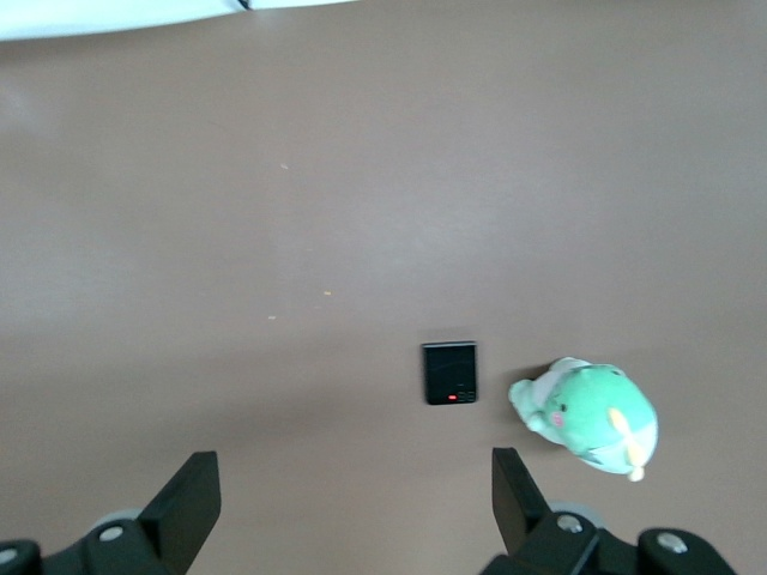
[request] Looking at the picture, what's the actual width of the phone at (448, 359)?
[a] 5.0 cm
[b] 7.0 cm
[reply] [b] 7.0 cm
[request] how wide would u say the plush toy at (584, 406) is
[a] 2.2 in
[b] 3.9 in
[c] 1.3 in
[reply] [b] 3.9 in
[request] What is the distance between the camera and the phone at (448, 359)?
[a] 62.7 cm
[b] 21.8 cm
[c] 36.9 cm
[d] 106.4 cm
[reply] [a] 62.7 cm
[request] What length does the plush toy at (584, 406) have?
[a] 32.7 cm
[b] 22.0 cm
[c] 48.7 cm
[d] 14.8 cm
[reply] [d] 14.8 cm
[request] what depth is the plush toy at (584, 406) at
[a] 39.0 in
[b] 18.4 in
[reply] [b] 18.4 in
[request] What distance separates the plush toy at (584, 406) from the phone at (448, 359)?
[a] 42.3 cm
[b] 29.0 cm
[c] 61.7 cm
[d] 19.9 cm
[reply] [d] 19.9 cm
